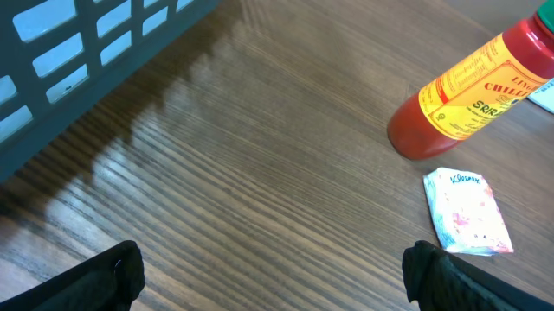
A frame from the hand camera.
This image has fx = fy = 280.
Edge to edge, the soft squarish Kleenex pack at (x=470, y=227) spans 5.8 cm.
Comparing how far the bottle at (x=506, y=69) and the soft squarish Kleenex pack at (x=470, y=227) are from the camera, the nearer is the bottle.
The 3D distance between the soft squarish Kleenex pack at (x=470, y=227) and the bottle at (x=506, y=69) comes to 12.7 cm.
